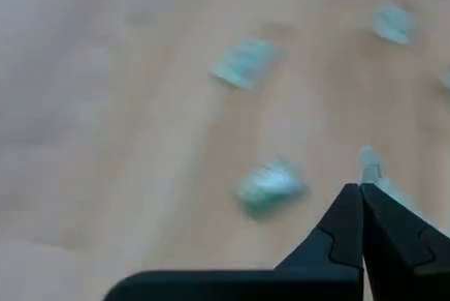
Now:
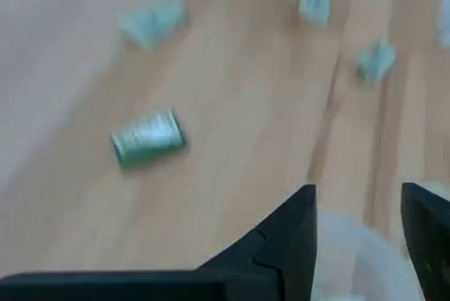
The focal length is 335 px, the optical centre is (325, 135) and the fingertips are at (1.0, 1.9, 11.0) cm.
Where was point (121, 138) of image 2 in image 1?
[244, 188]
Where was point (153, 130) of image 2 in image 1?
[273, 178]
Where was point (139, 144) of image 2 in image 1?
[264, 191]
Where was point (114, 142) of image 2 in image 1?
[241, 193]
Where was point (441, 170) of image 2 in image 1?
out of view
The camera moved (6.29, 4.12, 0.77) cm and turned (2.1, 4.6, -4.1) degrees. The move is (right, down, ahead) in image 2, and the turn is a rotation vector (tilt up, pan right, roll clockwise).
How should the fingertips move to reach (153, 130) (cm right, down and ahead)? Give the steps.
In image 1: (273, 178)
Lens distortion: small
Without the rotation = (273, 178) rotated by (-2.1, -4.6, 4.1) degrees = (241, 186)
Shift in x = 241 - 153 = 88 px
Pixels from centre = 241 - 325 = -84 px
Depth = (focal length * move right - pixels from centre * move ahead) / shift = (335 * 6.29 - (-84) * 0.77) / 88 = (2107.15 - (-64.68)) / 88 = 2171.83 / 88 = 24.7 cm
Right of the camera = (x - centre x) * depth / focal length = (153 - 325) * 24.7 / 335 = -12.7 cm
Down from the camera = (y - centre y) * depth / focal length = (130 - 135) * 24.7 / 335 = -0.4 cm
Offset = (right, down, depth) - fingertips = (-12.7, -0.4, 24.7) - (1.0, 1.9, 11.0) = (-13.7, -2.3, 13.7) cm
Between the fingers? no
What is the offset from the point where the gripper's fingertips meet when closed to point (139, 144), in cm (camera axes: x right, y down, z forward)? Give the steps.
In image 1: (264, 191)
Lens distortion: small
Without the rotation = (264, 191) rotated by (-2.1, -4.6, 4.1) degrees = (231, 199)
Shift in x = 231 - 139 = 92 px
Pixels from centre = 231 - 325 = -94 px
Depth = (focal length * move right - pixels from centre * move ahead) / shift = (335 * 6.29 - (-94) * 0.77) / 92 = (2107.15 - (-72.38)) / 92 = 2179.53 / 92 = 23.7 cm
Right of the camera = (x - centre x) * depth / focal length = (139 - 325) * 23.7 / 335 = -13.2 cm
Down from the camera = (y - centre y) * depth / focal length = (144 - 135) * 23.7 / 335 = 0.6 cm
Offset = (right, down, depth) - fingertips = (-13.2, 0.6, 23.7) - (1.0, 1.9, 11.0) = (-14.2, -1.3, 12.7) cm
Between the fingers? no
